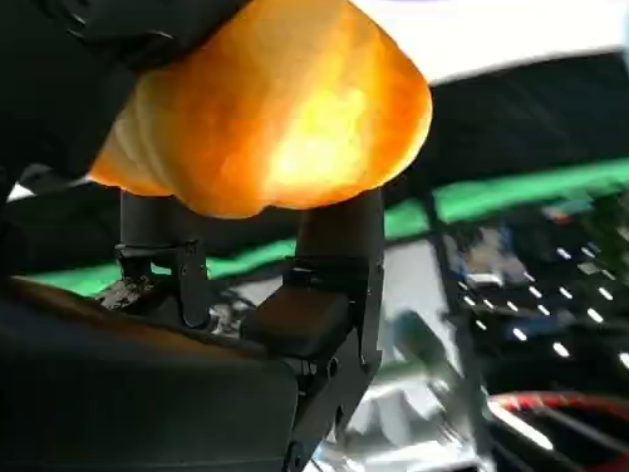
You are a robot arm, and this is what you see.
The camera is separated from point (432,414) by 1.44 meters.
From the look of it, point (609,225) is 3.81 meters from the camera.
The z-distance from the camera to point (570,363) is 4.49 meters.
The straight-line distance between point (554,349) and point (570,363) is 0.19 meters.
In this photo, of point (554,349) and point (384,446), the more distant one is point (554,349).
From the look of it, point (566,358) is 4.50 meters from the camera.
